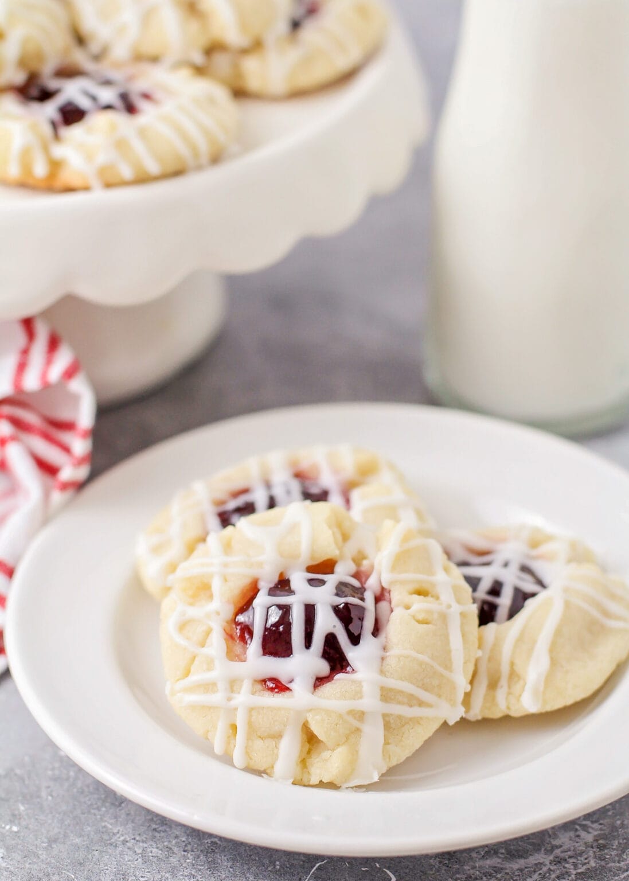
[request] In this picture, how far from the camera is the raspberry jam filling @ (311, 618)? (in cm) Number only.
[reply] 30.4
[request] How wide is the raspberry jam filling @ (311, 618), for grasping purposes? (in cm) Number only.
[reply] 3.0
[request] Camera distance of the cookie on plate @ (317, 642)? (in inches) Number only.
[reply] 11.9
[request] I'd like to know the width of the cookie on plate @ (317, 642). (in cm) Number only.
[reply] 6.4
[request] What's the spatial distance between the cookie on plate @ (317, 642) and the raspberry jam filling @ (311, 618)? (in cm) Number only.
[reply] 0.5
